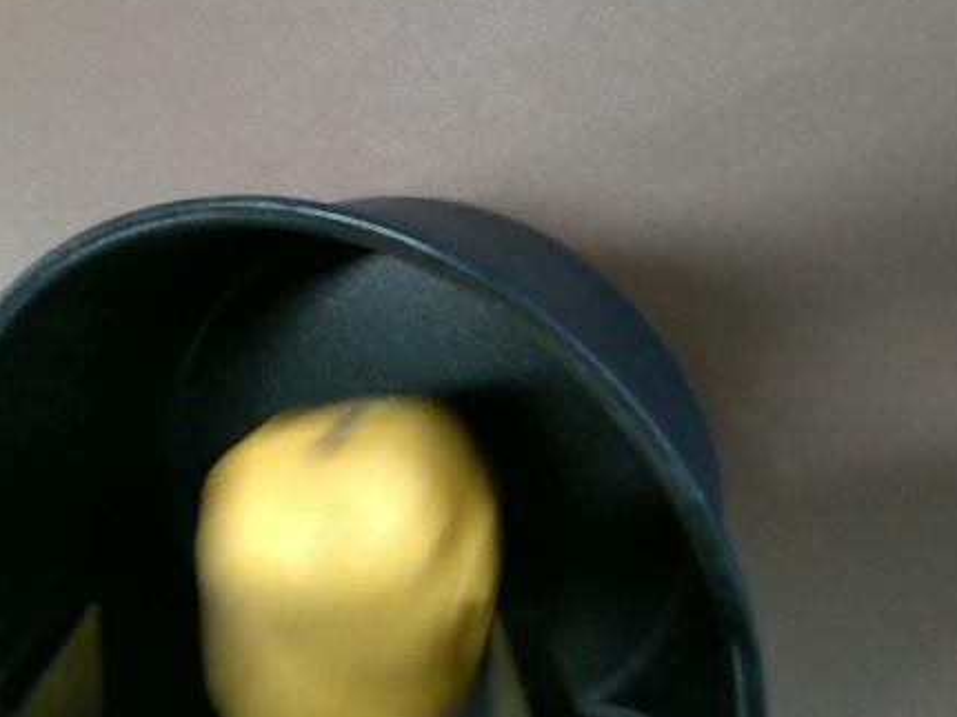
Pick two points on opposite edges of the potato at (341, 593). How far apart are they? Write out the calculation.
Physical size ≈ 6.4 cm
Edges: (200, 604), (499, 582)
Apparent size = √((499 - 200)² + (604 - 582)²) = 300 px
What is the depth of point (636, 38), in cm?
19.4
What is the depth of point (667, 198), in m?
0.198
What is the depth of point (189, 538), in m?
0.242
